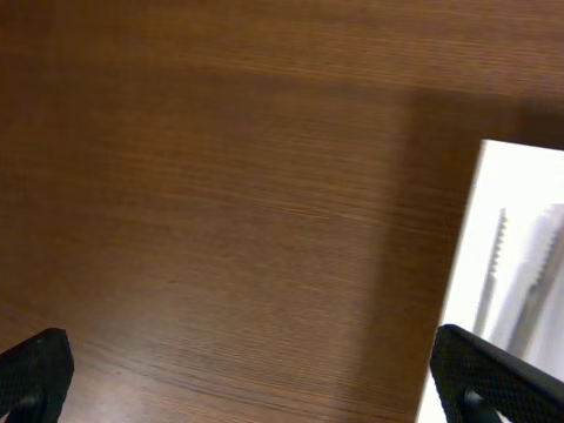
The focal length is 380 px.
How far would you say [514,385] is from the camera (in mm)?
70

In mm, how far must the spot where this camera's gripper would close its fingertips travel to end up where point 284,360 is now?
230

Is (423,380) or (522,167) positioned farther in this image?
(423,380)

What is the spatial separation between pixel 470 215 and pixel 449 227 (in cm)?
4.1

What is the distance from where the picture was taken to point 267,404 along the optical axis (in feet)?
1.025

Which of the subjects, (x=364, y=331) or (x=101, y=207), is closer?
(x=364, y=331)

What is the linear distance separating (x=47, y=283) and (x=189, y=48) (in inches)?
9.59

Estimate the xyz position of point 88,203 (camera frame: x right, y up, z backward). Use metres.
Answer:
(-0.169, 0.007, -0.321)

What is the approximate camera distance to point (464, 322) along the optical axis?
0.949ft

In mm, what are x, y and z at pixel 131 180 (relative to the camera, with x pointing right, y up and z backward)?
(-128, 26, -314)

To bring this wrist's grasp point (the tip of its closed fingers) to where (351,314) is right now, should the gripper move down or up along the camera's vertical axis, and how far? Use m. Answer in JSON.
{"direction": "down", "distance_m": 0.045}

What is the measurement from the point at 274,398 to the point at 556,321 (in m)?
0.210

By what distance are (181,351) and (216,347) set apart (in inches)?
1.26

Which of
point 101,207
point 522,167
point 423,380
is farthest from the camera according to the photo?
point 101,207

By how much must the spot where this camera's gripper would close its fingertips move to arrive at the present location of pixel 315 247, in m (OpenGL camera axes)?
(0.033, 0.006, -0.203)

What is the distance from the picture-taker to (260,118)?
0.296m

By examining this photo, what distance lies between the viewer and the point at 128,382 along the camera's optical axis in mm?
328

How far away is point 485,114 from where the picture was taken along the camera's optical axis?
0.275m

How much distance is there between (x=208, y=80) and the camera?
299 mm

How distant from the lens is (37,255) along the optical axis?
1.089ft

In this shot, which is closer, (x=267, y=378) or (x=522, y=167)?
(x=522, y=167)

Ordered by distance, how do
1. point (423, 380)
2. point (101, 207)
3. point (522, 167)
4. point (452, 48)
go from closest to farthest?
point (522, 167), point (452, 48), point (423, 380), point (101, 207)

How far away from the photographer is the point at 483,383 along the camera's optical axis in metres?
0.078

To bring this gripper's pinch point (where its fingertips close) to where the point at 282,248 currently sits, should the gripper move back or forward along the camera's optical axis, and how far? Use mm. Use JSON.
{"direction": "forward", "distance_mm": 206}

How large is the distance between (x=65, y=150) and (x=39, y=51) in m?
0.090

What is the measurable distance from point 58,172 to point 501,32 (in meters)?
0.362

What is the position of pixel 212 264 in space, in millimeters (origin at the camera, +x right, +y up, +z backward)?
(-58, -44, -310)
